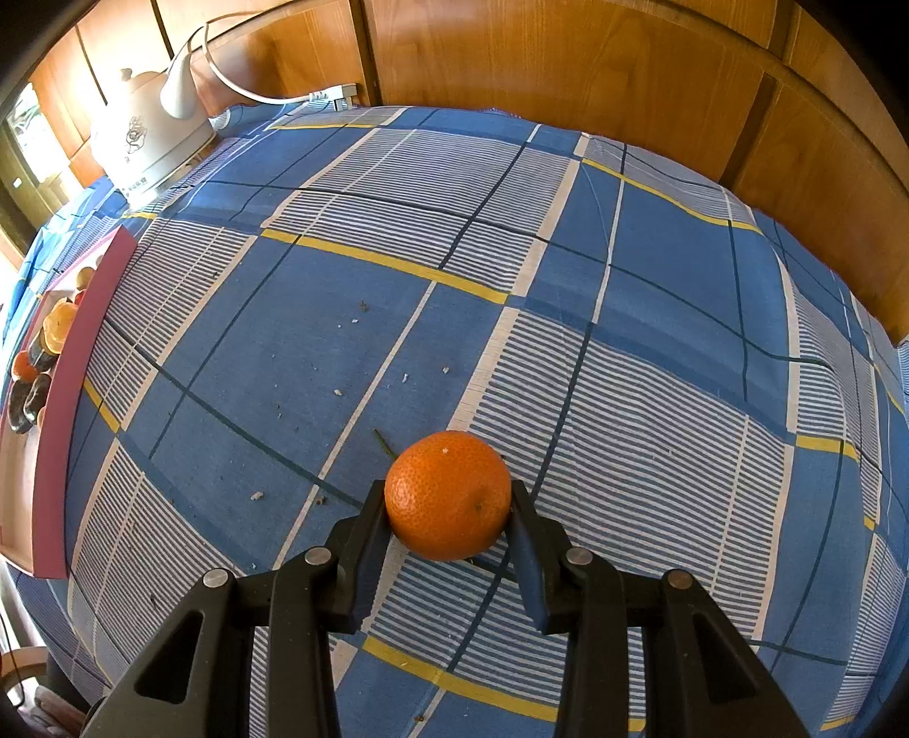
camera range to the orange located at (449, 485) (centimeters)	9.6
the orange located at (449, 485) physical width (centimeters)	3.8
